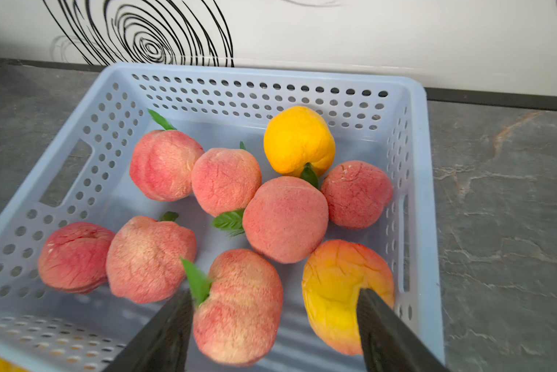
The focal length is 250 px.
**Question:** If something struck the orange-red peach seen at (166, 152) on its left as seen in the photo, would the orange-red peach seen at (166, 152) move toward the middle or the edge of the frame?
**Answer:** The middle.

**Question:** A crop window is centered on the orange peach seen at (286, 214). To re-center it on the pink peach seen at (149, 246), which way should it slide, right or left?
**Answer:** Left.

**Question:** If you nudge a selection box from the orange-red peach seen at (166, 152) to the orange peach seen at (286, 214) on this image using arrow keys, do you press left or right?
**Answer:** Right.

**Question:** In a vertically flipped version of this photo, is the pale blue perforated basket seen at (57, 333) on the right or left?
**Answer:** Left.

